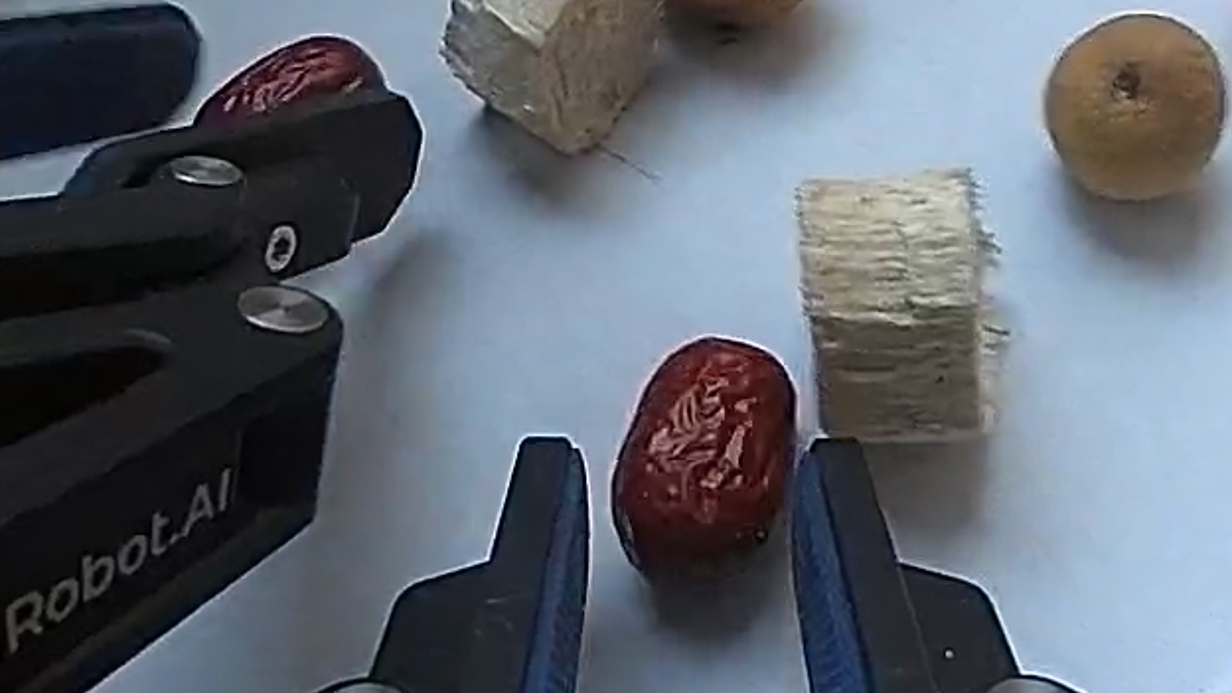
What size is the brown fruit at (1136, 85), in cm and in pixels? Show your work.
Physical size ≈ 2.4 cm
Edges: (1136, 12), (1136, 204)
Size in pixels = 204 − 12 = 192 px
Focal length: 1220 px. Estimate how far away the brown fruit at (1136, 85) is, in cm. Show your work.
Distance from the camera = focal length × physical size ÷ size in pixels = 1220 × 2.4 ÷ 192 = 15.2 cm
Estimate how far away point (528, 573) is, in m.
0.09
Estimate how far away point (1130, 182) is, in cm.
14.7
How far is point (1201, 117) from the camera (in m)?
0.14
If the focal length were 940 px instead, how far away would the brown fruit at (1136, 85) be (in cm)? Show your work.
Distance from the camera = focal length × physical size ÷ size in pixels = 940 × 2.4 ÷ 192 = 11.8 cm
